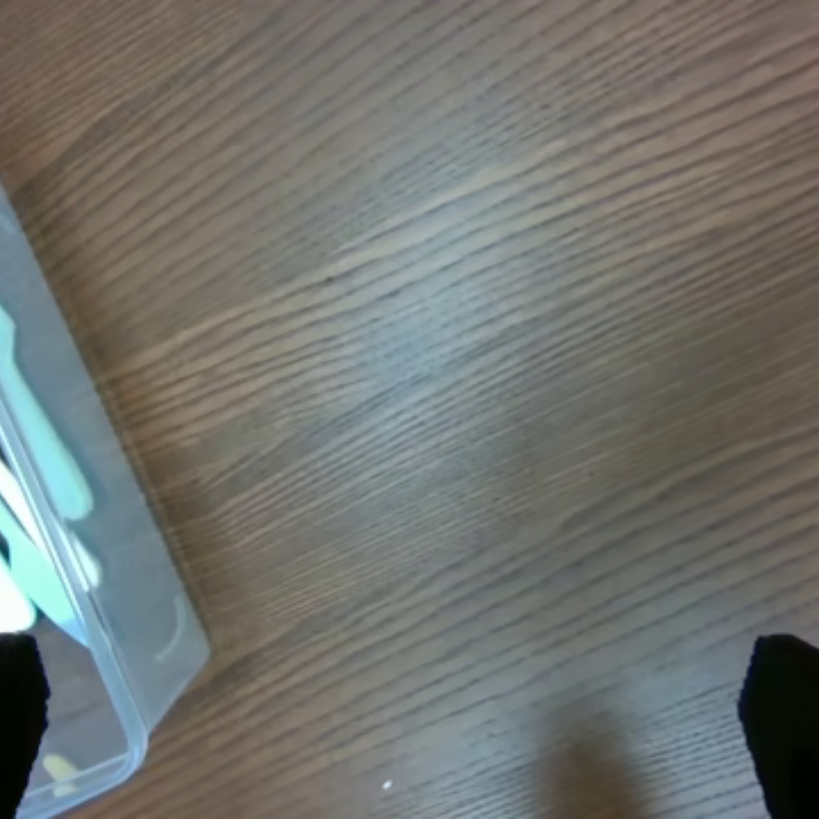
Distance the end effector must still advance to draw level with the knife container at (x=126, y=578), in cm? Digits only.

23.0

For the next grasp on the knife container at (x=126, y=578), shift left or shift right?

left

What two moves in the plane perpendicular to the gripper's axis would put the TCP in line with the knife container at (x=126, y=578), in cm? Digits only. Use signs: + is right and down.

[-13.1, 16.3]

